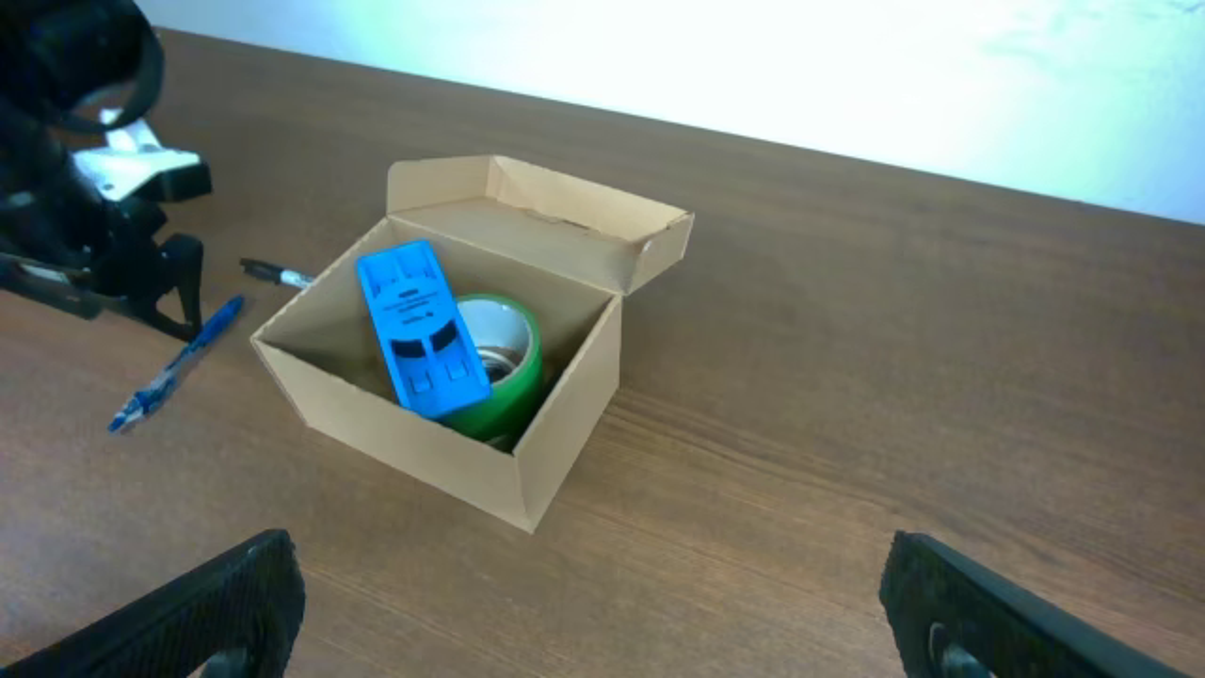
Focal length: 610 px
1. What does the blue case measure across? I need it in centimeters. Round it.
About 5 cm.
2. Let me know the depth of the blue pen. I need it in centimeters. Round it.
About 46 cm.
